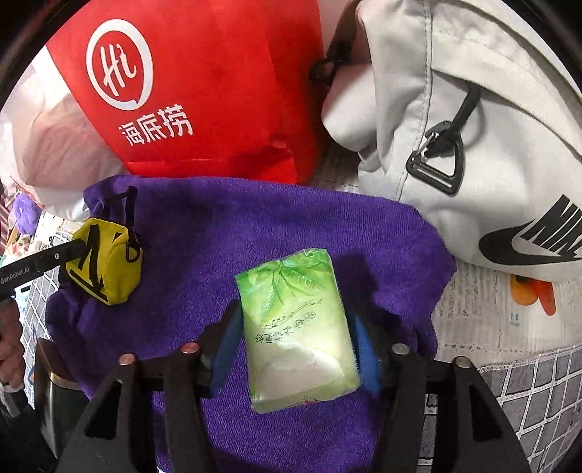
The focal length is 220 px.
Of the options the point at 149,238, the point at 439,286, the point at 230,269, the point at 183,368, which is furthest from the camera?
the point at 149,238

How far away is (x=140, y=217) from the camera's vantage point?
0.192m

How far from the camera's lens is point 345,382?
84mm

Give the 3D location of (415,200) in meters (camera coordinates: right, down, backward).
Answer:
(0.071, -0.028, -0.118)

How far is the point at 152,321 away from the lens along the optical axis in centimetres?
14.7

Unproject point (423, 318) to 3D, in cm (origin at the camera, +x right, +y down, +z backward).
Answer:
(6.3, 3.5, -9.4)

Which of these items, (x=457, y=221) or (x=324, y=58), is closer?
(x=457, y=221)

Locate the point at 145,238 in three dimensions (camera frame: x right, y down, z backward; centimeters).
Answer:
(-14.8, -0.9, -18.5)

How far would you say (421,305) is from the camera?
0.318 ft

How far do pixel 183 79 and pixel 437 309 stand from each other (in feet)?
0.724

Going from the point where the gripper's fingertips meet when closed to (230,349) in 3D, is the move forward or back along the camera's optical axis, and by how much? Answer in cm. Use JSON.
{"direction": "back", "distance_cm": 4.5}

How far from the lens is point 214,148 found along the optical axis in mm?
142

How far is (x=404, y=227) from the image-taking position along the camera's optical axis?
11.8 centimetres

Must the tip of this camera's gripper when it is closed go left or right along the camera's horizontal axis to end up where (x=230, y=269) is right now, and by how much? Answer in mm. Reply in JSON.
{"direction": "left", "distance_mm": 49}

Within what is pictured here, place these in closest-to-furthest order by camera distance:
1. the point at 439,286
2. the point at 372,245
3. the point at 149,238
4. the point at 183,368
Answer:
the point at 183,368, the point at 439,286, the point at 372,245, the point at 149,238

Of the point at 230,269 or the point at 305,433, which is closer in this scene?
the point at 305,433

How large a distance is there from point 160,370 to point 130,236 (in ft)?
0.456

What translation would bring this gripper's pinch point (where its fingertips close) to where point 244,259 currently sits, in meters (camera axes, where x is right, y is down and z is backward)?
(-0.038, -0.028, -0.031)

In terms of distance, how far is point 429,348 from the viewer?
0.301 feet

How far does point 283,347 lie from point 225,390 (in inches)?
2.60

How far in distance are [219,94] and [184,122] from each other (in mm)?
38

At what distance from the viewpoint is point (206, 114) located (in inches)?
4.55

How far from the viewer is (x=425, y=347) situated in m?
0.092

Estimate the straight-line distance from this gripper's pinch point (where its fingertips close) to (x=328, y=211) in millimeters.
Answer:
64

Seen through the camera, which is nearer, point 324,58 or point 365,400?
point 365,400

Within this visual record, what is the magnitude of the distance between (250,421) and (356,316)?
96mm

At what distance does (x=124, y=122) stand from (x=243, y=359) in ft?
0.700
